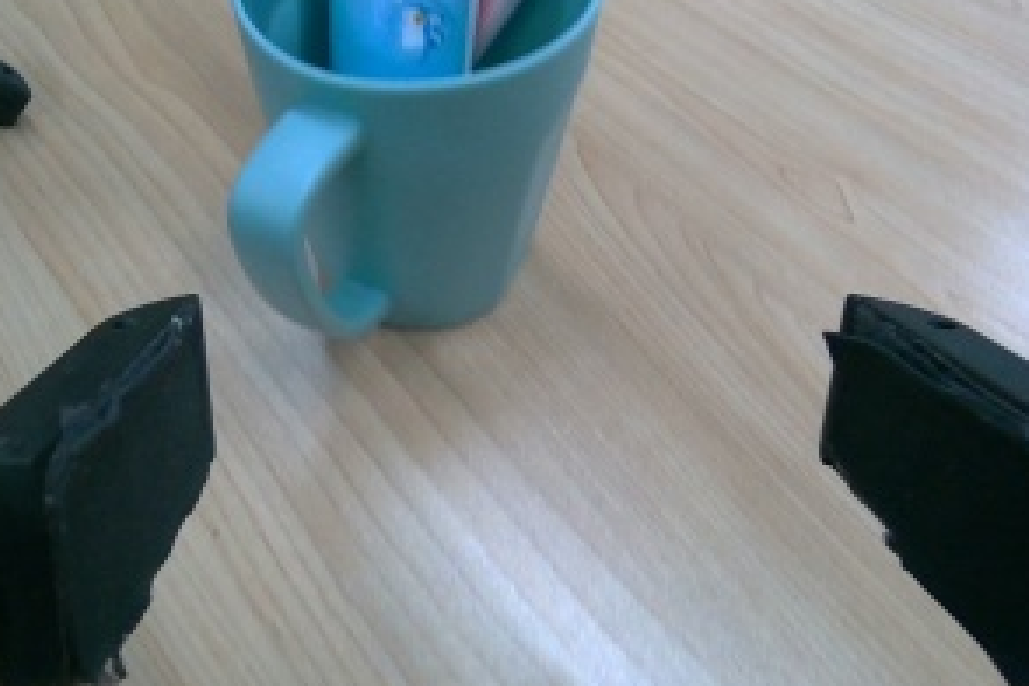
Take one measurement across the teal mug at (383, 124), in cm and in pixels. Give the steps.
Real size ≈ 7.1 cm
Edge pixels: (262, 107), (557, 150)
Size in pixels = √((557 − 262)² + (150 − 107)²) = 298 px
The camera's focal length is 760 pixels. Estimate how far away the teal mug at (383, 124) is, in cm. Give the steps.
Depth = focal length × real size ÷ size in pixels = 760 × 7.1 ÷ 298 = 18.1 cm
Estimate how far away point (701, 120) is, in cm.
29.4
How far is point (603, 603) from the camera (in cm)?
19.0
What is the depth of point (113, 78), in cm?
30.9
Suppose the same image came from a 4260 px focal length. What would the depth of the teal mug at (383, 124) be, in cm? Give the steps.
Depth = focal length × real size ÷ size in pixels = 4260 × 7.1 ÷ 298 = 101.5 cm
